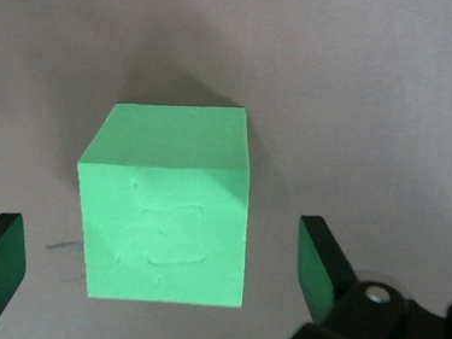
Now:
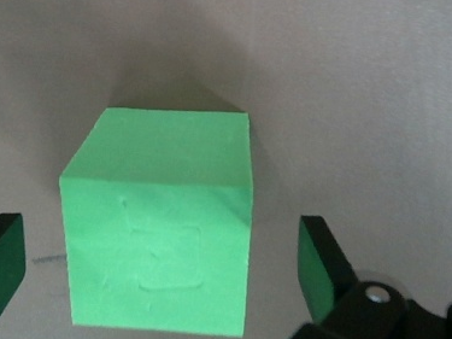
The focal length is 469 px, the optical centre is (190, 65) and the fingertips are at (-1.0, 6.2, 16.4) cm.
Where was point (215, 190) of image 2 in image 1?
[216, 173]
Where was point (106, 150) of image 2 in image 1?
[118, 139]
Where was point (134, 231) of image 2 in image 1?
[144, 210]
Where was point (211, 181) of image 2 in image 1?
[212, 165]
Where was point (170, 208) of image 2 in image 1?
[176, 189]
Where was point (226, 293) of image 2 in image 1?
[226, 267]
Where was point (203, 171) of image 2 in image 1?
[205, 157]
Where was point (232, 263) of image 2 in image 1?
[231, 239]
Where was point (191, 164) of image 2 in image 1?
[194, 151]
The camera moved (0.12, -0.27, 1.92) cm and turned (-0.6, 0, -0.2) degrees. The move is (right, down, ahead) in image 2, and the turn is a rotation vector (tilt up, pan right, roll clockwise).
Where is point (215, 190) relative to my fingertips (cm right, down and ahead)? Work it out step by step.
Same point in image 1: (216, 173)
Lens distortion: small
With the camera's turn undone = (216, 173) rotated by (0.6, 0, 0.2) degrees = (216, 168)
Disparity in y = 168 - 190 = -22 px
Pixels from centre = 168 - 65 = 103 px
Depth = (focal length * move down - pixels from centre * move ahead) / disparity = (469 * (-0.27) - 103 * 1.92) / (-22) = (-126.63 - 197.76) / (-22) = -324.39 / (-22) = 14.7 cm
Right of the camera = (x - centre x) * depth / focal length = (215 - 190) * 14.7 / 469 = 0.8 cm
Down from the camera = (y - centre y) * depth / focal length = (190 - 65) * 14.7 / 469 = 3.9 cm
From the fingertips = (right, down, depth) - fingertips = (0.8, 3.9, 14.7) - (-1.0, 6.2, 16.4) = (1.8, -2.3, -1.7) cm
Between the fingers? no
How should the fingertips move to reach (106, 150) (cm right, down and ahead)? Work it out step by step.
Same point in image 1: (118, 139)
Lens distortion: small
With the camera's turn undone = (118, 139) rotated by (0.6, 0, 0.2) degrees = (118, 134)
Disparity in y = 134 - 150 = -16 px
Pixels from centre = 134 - 65 = 69 px
Depth = (focal length * move down - pixels from centre * move ahead) / disparity = (469 * (-0.27) - 69 * 1.92) / (-16) = (-126.63 - 132.48) / (-16) = -259.11 / (-16) = 16.2 cm
Right of the camera = (x - centre x) * depth / focal length = (106 - 190) * 16.2 / 469 = -2.9 cm
Down from the camera = (y - centre y) * depth / focal length = (150 - 65) * 16.2 / 469 = 2.9 cm
From the fingertips = (right, down, depth) - fingertips = (-2.9, 2.9, 16.2) - (-1.0, 6.2, 16.4) = (-1.9, -3.3, -0.2) cm
Between the fingers? no
